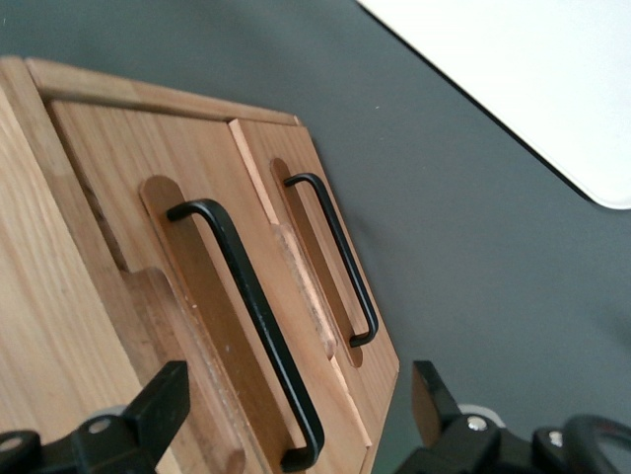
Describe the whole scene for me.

A light wooden cabinet with two curved black handles, each on a darker rounded wooden strip, fills the left and middle of the view. Behind it is a plain grey-green surface, with a white rounded-corner object at the top right. Black gripper fingers show along the bottom edge, on the left and right.

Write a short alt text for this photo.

A tilted view from a gripper camera of a light wooden cabinet with black handles against a grey background.

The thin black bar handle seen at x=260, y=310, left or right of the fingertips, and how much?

0.023 metres to the left

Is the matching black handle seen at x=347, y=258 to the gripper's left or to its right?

right

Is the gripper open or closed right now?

It's open.

